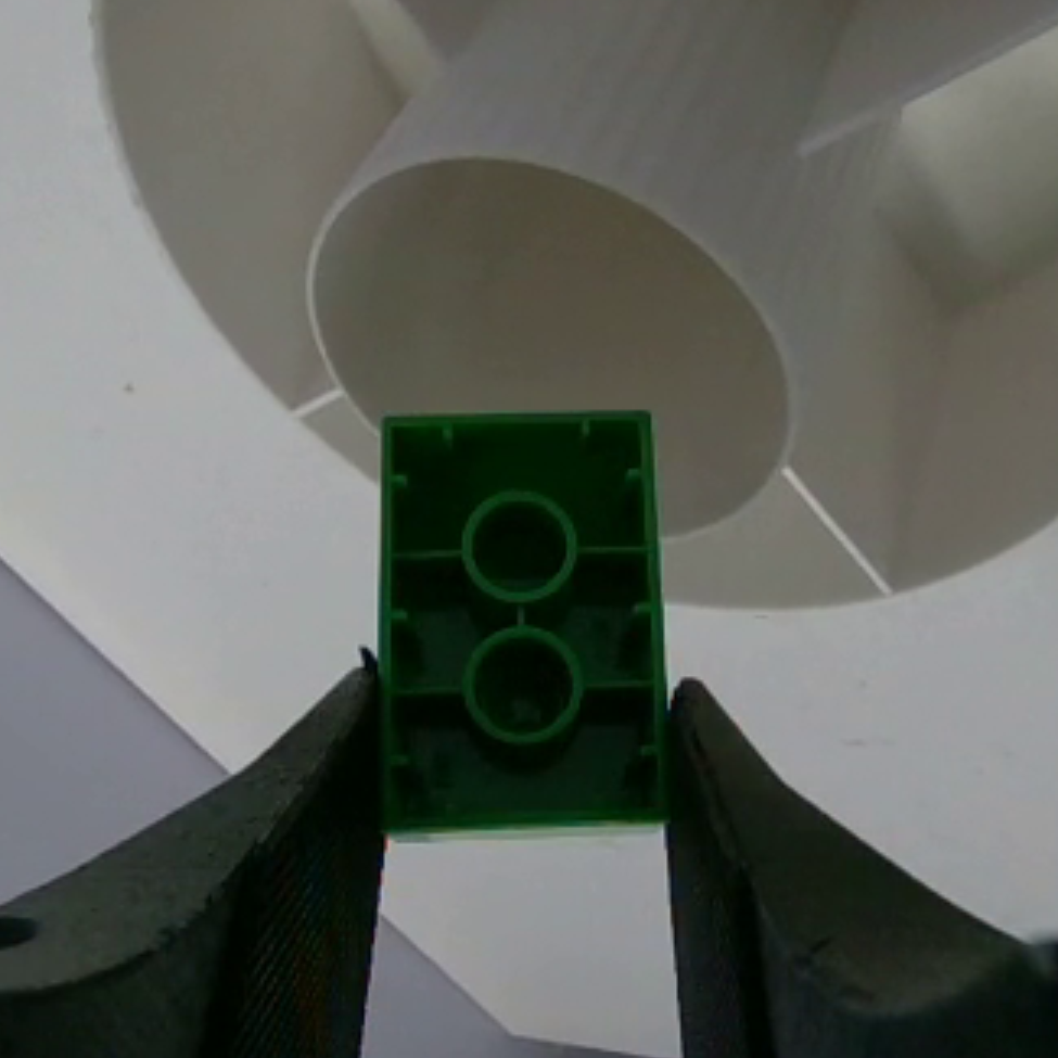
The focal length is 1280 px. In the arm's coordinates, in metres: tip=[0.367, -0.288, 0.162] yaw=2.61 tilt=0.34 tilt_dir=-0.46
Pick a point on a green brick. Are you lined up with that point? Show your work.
Green brick: pixel (515, 623)
Going straight down, the gripper lands at: (530, 700)
Gap right in the picture: about -0.004 m
Gap up in the picture: about 0.008 m
Picture right, in the arm's axes = (cos(yaw), sin(yaw)) = (cos(2.61), sin(2.61)) = (-0.862, 0.507)
Picture up, in the arm's axes = (-sin(yaw), cos(yaw)) = (-0.507, -0.862)
Move = gap right * picture right + gap up * picture up = -0.004 * (-0.862, 0.507) + 0.008 * (-0.507, -0.862) = (-0.001, -0.009) m
Target = tip + move = (0.367, -0.288) + (-0.001, -0.009) = (0.366, -0.297) m
Length of the move = sqrt((-0.001)^2 + (-0.009)^2) = 0.009 m
Lined up (within 0.02 m)? 0.009 < 0.02, so yes
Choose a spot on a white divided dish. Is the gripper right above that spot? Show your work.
White divided dish: pixel (981, 249)
Going straight down, the gripper lands at: (530, 700)
Gap right in the picture: about 0.036 m
Gap up in the picture: about -0.020 m (measured parallel to the ground, though from here the point appears above the landing spot)
Picture right, in the arm's axes = (cos(yaw), sin(yaw)) = (cos(2.61), sin(2.61)) = (-0.862, 0.507)
Picture up, in the arm's axes = (-sin(yaw), cos(yaw)) = (-0.507, -0.862)
Move = gap right * picture right + gap up * picture up = 0.036 * (-0.862, 0.507) + (-0.020) * (-0.507, -0.862) = (-0.021, 0.035) m
Target = tip + move = (0.367, -0.288) + (-0.021, 0.035) = (0.346, -0.253) m
Length of the move = sqrt((-0.021)^2 + 0.035^2) = 0.041 m
Lined up (within 0.02 m)? 0.041 >= 0.02, so no
